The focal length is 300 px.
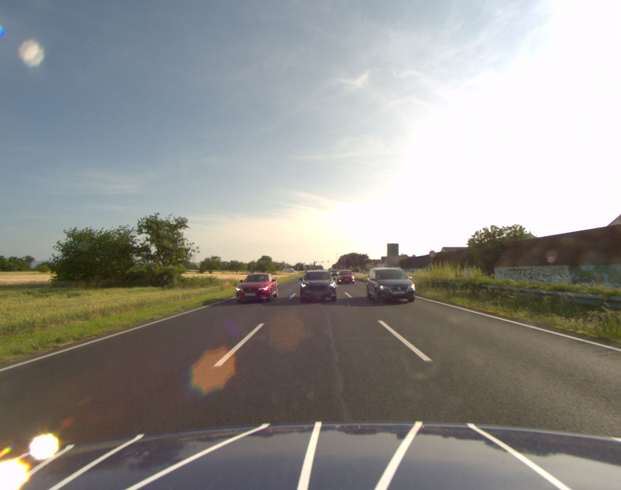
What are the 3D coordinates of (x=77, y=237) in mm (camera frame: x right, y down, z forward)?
(-28169, -777, 37019)

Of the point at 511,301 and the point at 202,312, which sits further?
the point at 202,312

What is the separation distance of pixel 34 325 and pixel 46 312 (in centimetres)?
312

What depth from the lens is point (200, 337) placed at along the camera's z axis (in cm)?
782

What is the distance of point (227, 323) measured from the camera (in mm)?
9668

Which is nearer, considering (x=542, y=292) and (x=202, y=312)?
(x=542, y=292)

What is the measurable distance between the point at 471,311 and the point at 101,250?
43.4 meters

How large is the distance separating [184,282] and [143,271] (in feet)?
20.1

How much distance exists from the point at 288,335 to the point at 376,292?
8331 millimetres

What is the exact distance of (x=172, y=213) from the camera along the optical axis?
3402 centimetres

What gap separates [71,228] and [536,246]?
61639mm

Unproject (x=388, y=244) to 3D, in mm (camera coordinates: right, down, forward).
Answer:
(8311, 6, 31633)

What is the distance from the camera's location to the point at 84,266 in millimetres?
35463

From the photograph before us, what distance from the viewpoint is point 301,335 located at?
7585 millimetres

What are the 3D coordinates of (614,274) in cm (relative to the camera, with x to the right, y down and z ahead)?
(2883, 280, 2714)

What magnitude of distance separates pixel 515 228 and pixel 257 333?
5631cm

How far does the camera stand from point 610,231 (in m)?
30.5

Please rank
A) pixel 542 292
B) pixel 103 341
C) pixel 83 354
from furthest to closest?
pixel 542 292
pixel 103 341
pixel 83 354

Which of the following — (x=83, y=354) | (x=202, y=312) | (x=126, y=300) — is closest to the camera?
(x=83, y=354)

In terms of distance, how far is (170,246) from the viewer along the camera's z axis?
104 ft

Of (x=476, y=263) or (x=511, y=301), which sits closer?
(x=511, y=301)

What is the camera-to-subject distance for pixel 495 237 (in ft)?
162

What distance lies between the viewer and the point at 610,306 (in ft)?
24.7
